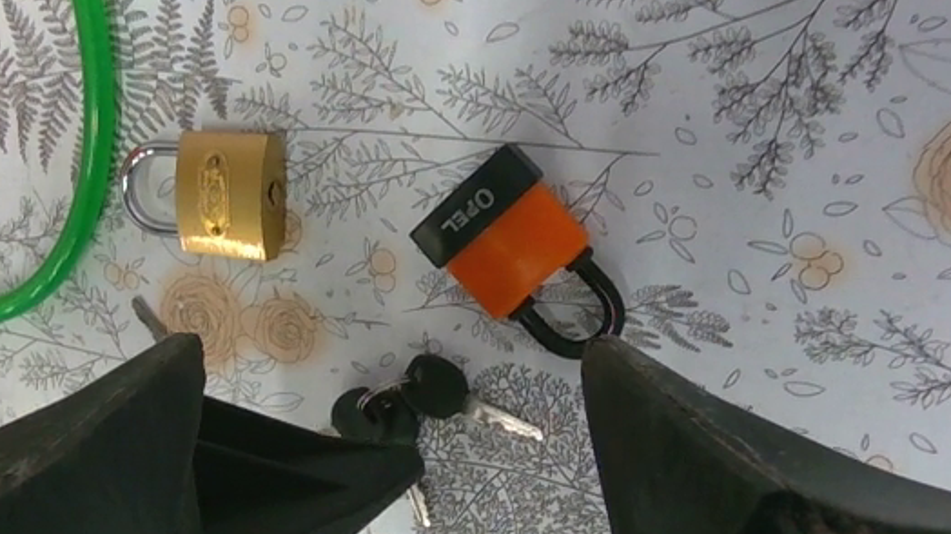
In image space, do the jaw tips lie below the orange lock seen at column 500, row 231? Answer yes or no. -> Yes.
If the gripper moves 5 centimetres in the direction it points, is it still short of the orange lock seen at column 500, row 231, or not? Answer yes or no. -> Yes.
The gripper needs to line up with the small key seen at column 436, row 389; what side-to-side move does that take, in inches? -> Right: 0.6 inches.
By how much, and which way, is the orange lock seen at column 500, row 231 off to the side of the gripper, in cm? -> Right: 3.4 centimetres.
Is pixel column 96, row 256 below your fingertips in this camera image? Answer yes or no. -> No.
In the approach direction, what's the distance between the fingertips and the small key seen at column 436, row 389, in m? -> 0.065 metres.
